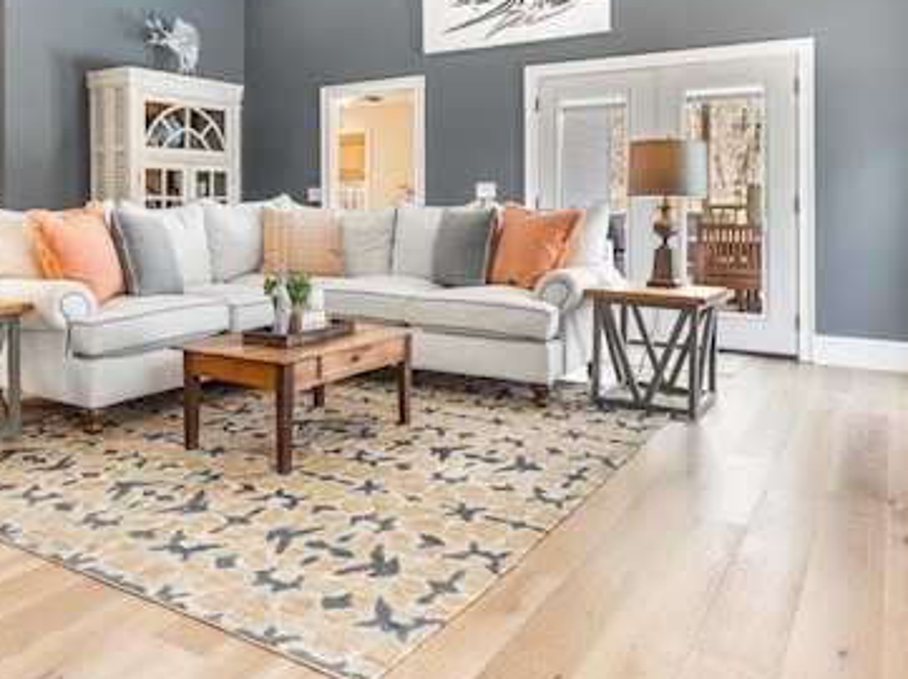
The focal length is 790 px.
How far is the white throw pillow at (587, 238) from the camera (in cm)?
441.0
